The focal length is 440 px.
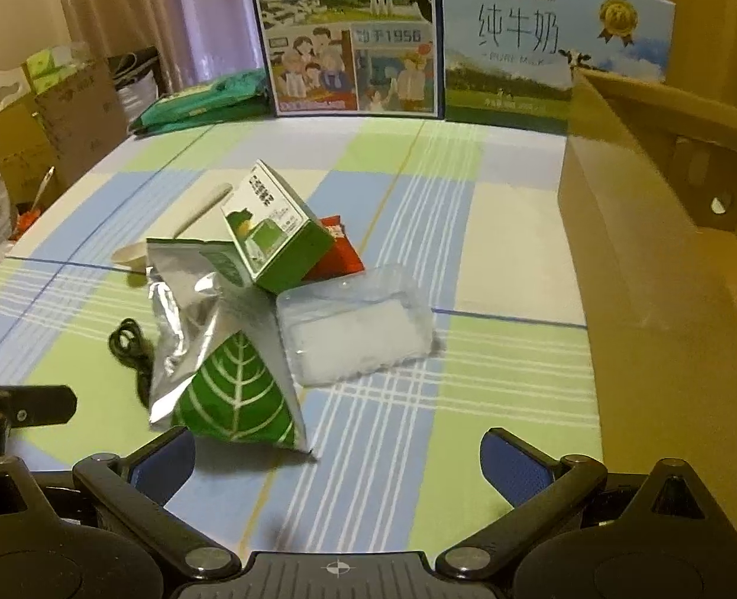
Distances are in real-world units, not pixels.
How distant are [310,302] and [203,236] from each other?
13.7 cm

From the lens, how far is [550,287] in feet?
0.988

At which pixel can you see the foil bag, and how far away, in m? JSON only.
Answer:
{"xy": [220, 366], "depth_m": 0.216}

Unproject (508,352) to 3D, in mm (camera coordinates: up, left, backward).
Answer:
(-32, -86, -263)

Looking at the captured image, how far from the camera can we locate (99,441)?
22.6 centimetres

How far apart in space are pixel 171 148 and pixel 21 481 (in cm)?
55.9

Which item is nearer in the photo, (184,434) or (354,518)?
(184,434)

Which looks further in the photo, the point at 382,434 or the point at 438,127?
the point at 438,127

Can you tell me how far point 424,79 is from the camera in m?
0.487

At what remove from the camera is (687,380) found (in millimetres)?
129

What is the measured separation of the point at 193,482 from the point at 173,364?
7.2cm

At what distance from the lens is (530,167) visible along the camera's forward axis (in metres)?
0.428

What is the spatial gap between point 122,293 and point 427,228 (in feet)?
0.845

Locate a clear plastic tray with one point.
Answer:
[356,330]

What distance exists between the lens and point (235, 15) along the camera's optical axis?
4.187ft

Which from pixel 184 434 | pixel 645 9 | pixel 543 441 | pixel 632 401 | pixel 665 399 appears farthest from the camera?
pixel 645 9

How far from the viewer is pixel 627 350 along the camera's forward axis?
7.63 inches

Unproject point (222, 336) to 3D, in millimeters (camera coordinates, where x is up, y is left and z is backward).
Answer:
(-19, 77, -226)

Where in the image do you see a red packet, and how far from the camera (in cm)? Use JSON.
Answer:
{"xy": [336, 256], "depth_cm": 31.5}

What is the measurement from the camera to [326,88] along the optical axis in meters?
0.518

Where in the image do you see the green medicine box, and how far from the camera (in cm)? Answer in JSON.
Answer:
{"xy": [274, 229], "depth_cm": 29.4}

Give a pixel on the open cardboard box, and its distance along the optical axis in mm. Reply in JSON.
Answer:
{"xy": [694, 295], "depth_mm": 129}
